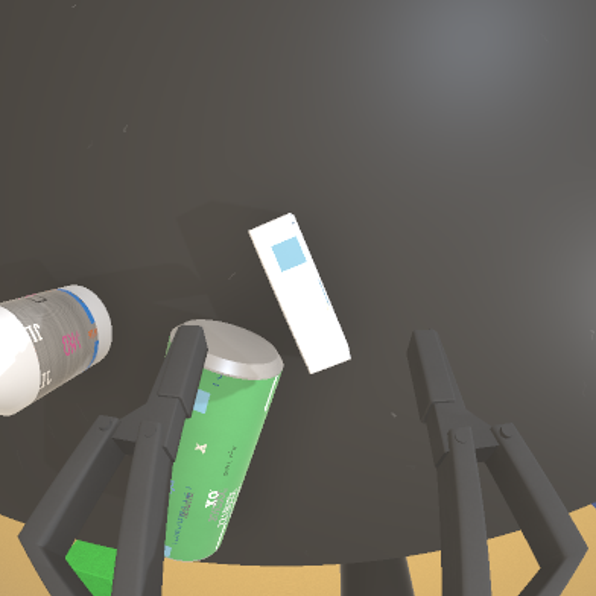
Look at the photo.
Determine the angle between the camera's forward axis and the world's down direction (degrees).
About 11 deg.
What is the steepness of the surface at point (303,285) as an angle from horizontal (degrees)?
About 0 deg.
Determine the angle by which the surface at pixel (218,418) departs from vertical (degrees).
About 72 deg.
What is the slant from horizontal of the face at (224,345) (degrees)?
About 90 deg.
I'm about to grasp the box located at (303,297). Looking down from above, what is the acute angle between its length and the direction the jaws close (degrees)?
About 66 deg.
